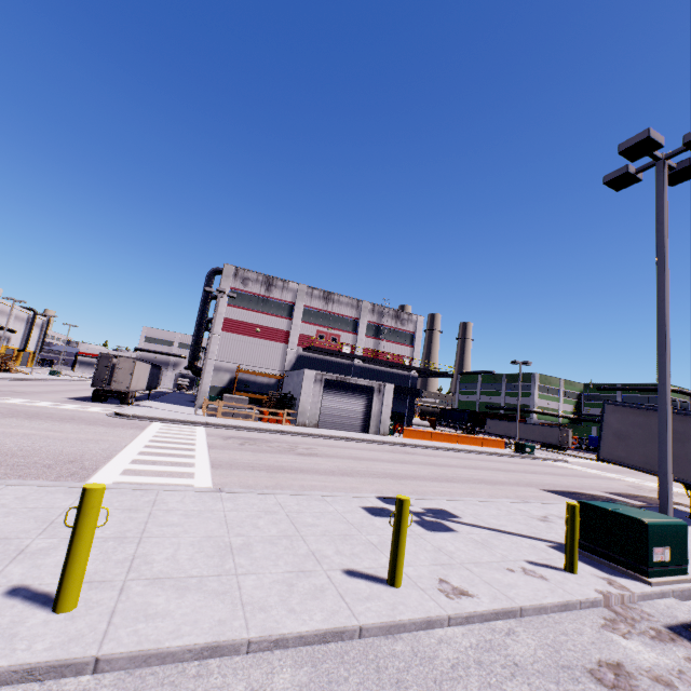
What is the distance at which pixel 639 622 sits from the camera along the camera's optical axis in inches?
203

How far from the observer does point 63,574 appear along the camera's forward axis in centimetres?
348

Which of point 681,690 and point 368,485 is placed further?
point 368,485

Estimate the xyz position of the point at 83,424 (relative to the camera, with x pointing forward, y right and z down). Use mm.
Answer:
(16328, -12374, 3750)

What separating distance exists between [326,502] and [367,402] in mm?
24132

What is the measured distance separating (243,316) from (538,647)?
35235 mm

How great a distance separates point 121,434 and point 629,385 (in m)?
91.0

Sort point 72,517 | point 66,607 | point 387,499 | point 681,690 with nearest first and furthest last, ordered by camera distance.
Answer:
point 66,607
point 681,690
point 72,517
point 387,499

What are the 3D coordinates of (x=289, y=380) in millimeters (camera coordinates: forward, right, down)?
(34656, -5577, 3520)

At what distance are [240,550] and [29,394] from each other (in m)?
31.2

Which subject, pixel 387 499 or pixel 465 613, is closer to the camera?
pixel 465 613

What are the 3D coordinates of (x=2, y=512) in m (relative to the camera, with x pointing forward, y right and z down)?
(5.45, -5.41, 2.63)

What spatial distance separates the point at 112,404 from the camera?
28.3 metres

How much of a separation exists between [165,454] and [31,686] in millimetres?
10649

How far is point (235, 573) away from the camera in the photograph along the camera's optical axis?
15.2 ft

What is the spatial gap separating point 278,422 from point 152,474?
1935 cm

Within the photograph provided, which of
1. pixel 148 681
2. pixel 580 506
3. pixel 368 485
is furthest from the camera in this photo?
pixel 368 485

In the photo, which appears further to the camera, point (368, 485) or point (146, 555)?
point (368, 485)

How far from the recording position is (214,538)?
5605 mm

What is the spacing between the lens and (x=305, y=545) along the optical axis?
5.81 metres

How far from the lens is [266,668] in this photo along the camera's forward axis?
10.8 ft

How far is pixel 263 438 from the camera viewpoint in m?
20.4

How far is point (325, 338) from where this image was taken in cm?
3956
